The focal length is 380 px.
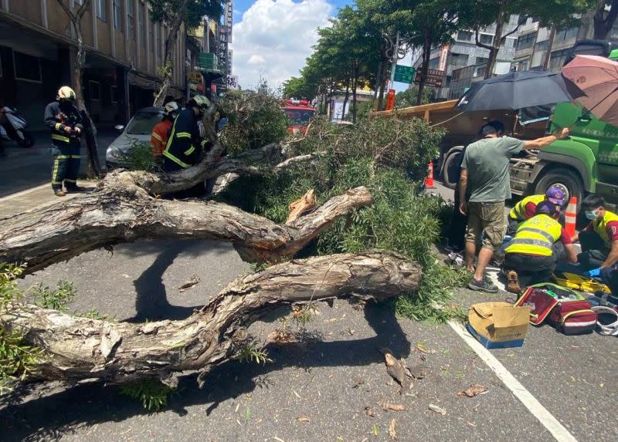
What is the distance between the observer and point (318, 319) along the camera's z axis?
145 inches

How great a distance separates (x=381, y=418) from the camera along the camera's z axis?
8.31 ft

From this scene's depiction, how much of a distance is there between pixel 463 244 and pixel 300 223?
10.2 feet

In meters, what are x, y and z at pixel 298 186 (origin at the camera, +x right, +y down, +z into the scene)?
(-0.16, -0.53, 5.87)

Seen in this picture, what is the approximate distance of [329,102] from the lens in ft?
122

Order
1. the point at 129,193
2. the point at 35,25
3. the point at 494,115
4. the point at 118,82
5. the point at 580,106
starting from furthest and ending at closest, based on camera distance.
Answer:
the point at 118,82, the point at 35,25, the point at 494,115, the point at 580,106, the point at 129,193

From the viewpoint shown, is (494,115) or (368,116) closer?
(368,116)

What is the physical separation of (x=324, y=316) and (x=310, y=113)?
51.0 ft

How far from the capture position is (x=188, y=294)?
4059 mm

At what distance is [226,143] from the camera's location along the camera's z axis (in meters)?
6.14

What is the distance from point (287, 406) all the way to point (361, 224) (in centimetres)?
210

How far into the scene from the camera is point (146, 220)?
285 cm

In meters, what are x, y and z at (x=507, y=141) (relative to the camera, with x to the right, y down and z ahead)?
(2.34, -0.94, 4.54)

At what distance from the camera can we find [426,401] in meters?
2.71

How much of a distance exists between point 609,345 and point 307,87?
49.3 m

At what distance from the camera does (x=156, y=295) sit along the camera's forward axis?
3955mm

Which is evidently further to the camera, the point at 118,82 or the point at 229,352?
the point at 118,82

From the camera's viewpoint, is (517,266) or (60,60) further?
(60,60)

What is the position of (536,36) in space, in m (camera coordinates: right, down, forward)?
(22.48, -18.24, 37.94)

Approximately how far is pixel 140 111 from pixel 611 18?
1638cm

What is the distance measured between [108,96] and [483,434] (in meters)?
28.0

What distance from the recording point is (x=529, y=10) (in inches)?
548

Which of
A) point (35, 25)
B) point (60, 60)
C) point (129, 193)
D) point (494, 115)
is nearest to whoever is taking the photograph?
point (129, 193)
